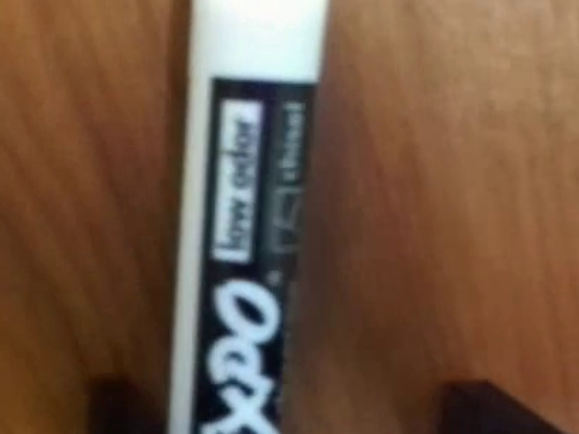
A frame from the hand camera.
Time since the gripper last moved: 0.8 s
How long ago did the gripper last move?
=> 0.8 s ago
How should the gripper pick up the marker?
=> Close the jaws gently across its narrow barrel so it doesn't roll or slip.
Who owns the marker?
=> The photo doesn't show who owns it, so I can't tell.
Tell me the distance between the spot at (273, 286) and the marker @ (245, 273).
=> 0.5 cm.
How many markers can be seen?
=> There is one marker in view.
